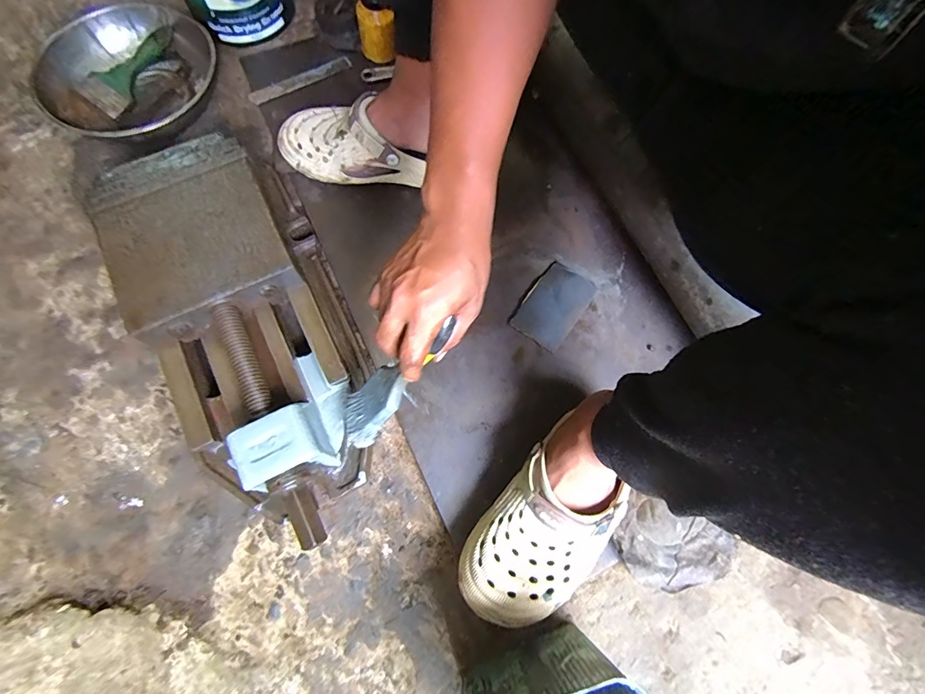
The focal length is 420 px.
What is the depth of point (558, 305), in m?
0.56
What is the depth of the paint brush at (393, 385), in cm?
39.3
